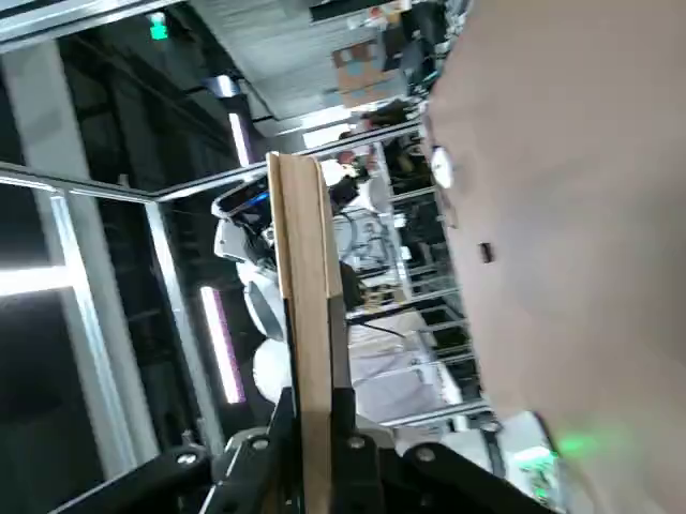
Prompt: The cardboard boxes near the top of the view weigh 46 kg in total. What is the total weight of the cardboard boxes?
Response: The cardboard boxes weigh 46 kg in total.

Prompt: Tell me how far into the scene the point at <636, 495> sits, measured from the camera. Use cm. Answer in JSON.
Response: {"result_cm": 63.1}

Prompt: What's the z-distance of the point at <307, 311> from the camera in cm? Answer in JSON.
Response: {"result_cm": 13.4}

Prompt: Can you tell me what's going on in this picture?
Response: A gripper with wood-coloured fingers is seen close up in a sideways view of an indoor workspace, with metal framing, white robotic equipment and a broad plain tan surface around it.

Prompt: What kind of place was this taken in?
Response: An indoor workshop or robotics lab

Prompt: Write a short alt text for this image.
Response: Sideways view past a robot gripper into a cluttered indoor workspace with metal frames.

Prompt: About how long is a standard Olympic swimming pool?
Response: An Olympic swimming pool is 50 metres long.

